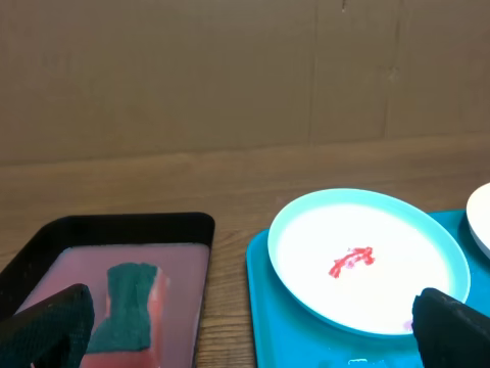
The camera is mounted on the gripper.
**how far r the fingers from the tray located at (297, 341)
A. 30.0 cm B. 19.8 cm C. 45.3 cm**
B. 19.8 cm

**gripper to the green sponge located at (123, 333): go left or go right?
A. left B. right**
A. left

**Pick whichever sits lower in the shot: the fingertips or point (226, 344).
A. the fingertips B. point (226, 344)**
B. point (226, 344)

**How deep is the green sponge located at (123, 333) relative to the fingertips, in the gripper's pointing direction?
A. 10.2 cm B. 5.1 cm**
A. 10.2 cm

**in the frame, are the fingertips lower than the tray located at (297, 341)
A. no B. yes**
A. no

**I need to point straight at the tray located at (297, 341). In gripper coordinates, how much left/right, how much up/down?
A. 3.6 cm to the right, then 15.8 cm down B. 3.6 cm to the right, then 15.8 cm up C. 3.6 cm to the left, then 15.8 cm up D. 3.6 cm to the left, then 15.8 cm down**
A. 3.6 cm to the right, then 15.8 cm down

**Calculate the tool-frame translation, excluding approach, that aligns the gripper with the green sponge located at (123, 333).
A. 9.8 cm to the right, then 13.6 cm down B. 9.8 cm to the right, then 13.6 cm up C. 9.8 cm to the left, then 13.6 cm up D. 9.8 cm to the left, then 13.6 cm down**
D. 9.8 cm to the left, then 13.6 cm down

